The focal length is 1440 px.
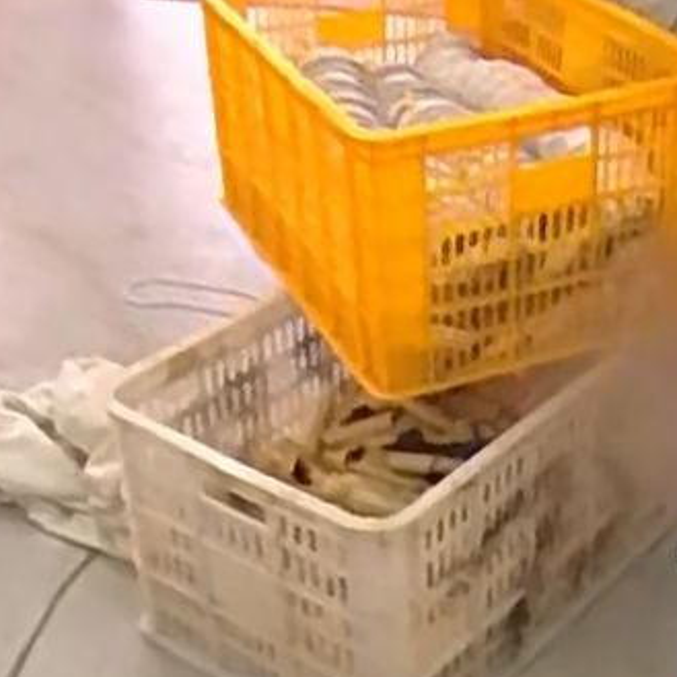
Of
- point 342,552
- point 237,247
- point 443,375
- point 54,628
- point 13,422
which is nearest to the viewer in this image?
point 342,552

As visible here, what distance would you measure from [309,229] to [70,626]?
21.63 inches

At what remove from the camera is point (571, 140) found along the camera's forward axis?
153.1 centimetres

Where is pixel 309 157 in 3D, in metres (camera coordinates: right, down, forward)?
(-0.030, -0.191, 1.523)

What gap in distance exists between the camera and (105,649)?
165.7cm

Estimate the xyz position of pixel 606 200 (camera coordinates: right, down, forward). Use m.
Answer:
(0.274, -0.142, 1.460)

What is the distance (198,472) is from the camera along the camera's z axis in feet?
4.75

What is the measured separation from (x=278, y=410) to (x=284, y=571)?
35.1 centimetres

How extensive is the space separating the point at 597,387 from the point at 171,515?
0.47m

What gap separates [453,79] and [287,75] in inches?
13.67

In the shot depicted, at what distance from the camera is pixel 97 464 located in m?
1.79

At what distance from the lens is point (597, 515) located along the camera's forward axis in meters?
1.64

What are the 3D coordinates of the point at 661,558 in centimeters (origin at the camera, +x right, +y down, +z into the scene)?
(40.0, 27.3, 175.1)

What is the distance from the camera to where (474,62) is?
1.82 metres

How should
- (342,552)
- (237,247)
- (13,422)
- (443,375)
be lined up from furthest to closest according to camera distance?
1. (237,247)
2. (13,422)
3. (443,375)
4. (342,552)

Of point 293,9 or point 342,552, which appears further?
point 293,9

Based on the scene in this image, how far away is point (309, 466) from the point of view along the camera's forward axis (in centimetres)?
169.7

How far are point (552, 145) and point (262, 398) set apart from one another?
0.46m

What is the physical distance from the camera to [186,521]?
149.0 cm

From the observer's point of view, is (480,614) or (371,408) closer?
(480,614)

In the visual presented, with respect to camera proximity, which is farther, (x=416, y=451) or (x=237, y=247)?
(x=237, y=247)

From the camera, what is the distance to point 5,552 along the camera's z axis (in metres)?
1.85

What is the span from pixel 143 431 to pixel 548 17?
2.453 ft
